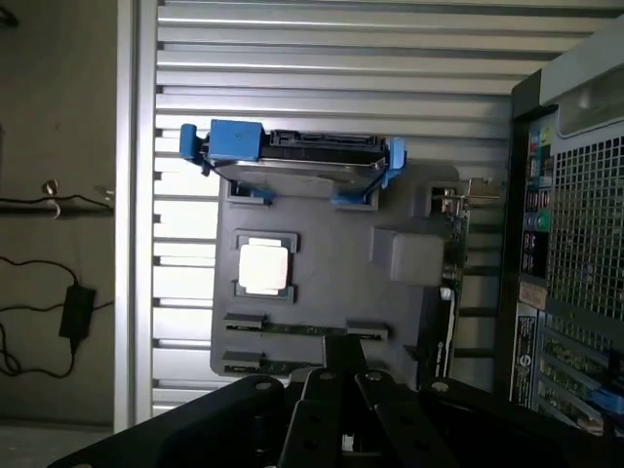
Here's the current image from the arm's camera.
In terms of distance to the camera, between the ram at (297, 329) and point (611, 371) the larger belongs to the ram at (297, 329).
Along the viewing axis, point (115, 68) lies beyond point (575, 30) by 88 centimetres.
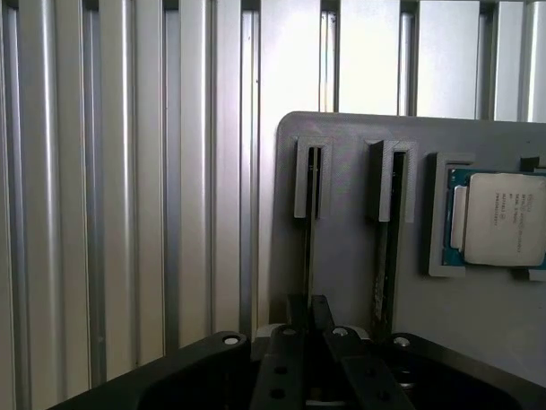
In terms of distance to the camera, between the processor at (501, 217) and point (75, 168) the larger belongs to point (75, 168).
